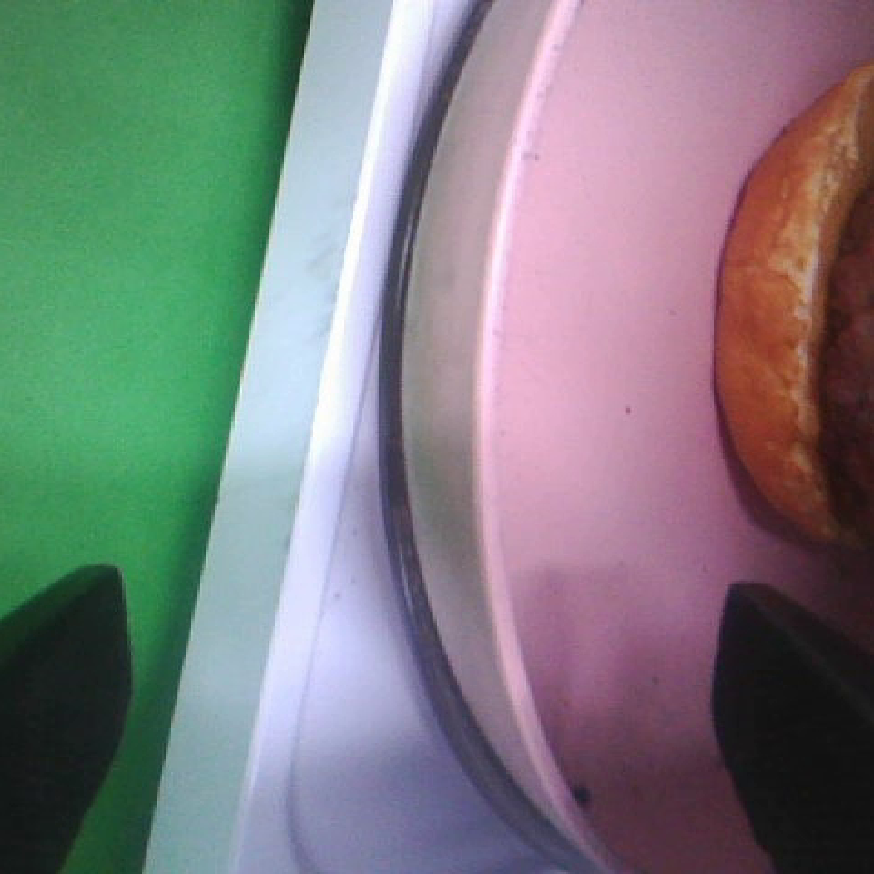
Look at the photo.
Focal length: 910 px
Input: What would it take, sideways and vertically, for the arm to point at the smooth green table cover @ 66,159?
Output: 61 millimeters left / 56 millimeters up
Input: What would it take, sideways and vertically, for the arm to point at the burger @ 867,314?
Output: 83 millimeters right / 26 millimeters up
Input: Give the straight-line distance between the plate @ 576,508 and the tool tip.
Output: 59 millimeters
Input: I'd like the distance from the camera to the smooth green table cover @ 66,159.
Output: 155 millimeters
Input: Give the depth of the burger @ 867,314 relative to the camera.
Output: 174 millimeters
